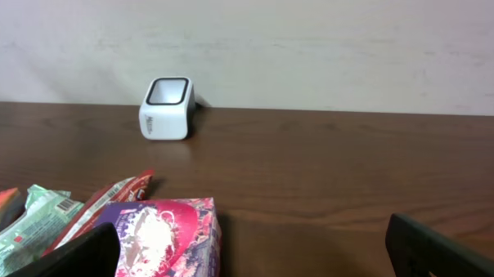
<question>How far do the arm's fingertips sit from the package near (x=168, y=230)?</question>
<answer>About 17 cm from the package near (x=168, y=230).</answer>
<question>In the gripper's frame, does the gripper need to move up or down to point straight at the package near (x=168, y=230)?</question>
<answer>The gripper should go down.</answer>
